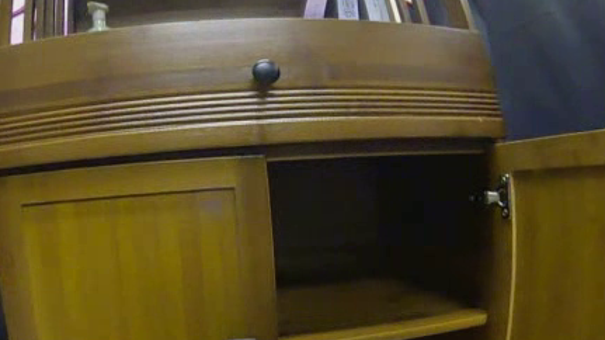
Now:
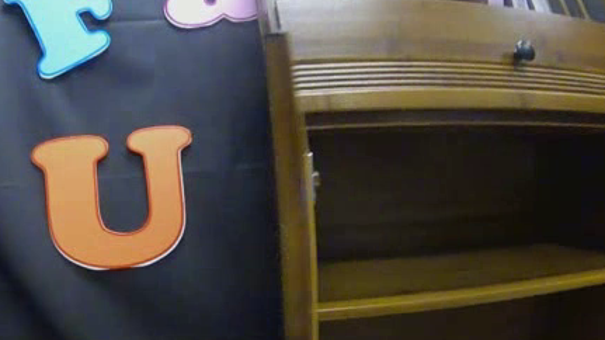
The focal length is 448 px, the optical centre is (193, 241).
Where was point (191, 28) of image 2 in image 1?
hidden
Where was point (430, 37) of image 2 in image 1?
[145, 66]
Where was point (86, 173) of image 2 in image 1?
out of view
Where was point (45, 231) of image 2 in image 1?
out of view
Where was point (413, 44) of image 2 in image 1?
[122, 78]
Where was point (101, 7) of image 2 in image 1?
out of view
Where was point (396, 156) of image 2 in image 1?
hidden
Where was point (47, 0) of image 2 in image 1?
out of view
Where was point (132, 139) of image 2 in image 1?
out of view
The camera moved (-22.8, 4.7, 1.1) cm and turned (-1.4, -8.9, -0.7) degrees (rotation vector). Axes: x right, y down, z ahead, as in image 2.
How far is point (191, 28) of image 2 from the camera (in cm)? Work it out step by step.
Same point in image 1: hidden, so can't triangulate
Depth by eye ~ 81.3 cm
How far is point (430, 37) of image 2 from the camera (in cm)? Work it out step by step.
Same point in image 1: (145, 66)
Lens distortion: too large to triangulate
Depth by eye ~ 37.6 cm
